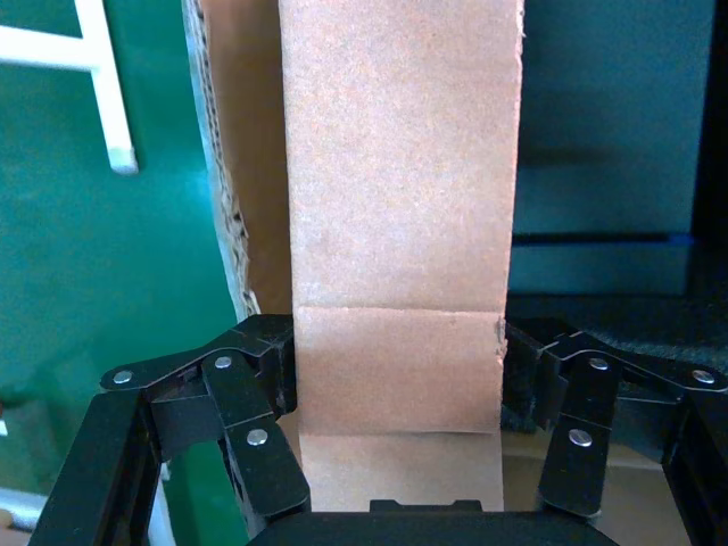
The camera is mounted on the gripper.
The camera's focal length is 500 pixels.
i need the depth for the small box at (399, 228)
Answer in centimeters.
12.0 centimeters
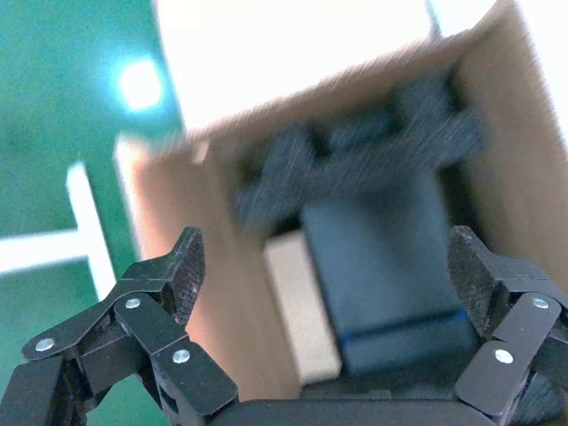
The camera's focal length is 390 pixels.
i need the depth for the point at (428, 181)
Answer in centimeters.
41.8 centimeters
